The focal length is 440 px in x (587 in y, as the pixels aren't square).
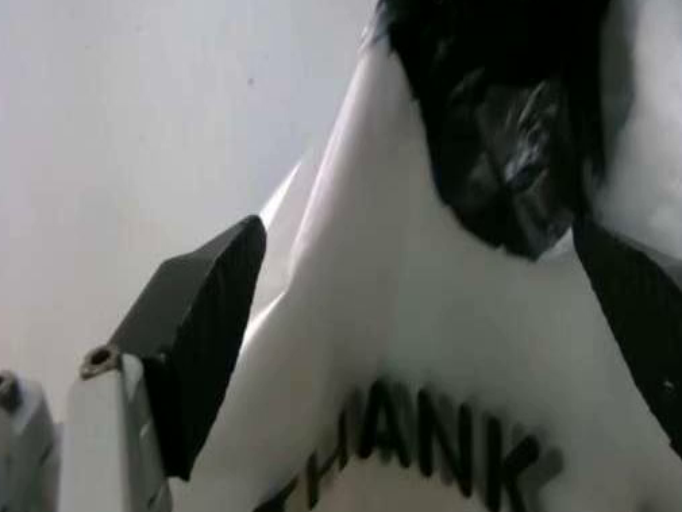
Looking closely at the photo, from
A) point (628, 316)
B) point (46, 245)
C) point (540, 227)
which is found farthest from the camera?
point (46, 245)

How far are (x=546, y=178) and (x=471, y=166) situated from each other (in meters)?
0.023

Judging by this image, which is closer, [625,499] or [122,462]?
[122,462]

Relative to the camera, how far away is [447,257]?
0.155 metres

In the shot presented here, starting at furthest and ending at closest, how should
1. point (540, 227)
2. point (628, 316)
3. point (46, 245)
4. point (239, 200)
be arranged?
point (46, 245)
point (239, 200)
point (540, 227)
point (628, 316)

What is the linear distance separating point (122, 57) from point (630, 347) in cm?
28.0

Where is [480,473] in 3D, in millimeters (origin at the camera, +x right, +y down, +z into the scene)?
(52, 60, 162)

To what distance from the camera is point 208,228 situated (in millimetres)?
248

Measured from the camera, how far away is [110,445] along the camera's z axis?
2.76 inches

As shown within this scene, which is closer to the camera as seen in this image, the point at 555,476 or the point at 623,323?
the point at 623,323

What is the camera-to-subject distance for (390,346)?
6.94 inches

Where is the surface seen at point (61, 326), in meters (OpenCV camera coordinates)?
(-0.237, 0.044, 0.391)

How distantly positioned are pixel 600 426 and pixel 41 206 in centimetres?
40.9

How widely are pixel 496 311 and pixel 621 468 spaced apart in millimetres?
49

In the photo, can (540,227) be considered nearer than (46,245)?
Yes

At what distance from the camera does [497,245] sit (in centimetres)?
14.0

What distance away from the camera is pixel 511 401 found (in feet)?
0.483

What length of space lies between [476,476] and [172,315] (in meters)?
0.124

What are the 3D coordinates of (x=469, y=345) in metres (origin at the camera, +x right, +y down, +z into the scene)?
(0.046, 0.024, 0.157)

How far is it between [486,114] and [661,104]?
0.143ft

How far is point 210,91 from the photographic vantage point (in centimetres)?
22.6

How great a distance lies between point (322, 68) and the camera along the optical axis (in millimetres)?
183

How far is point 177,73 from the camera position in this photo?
23.9 centimetres
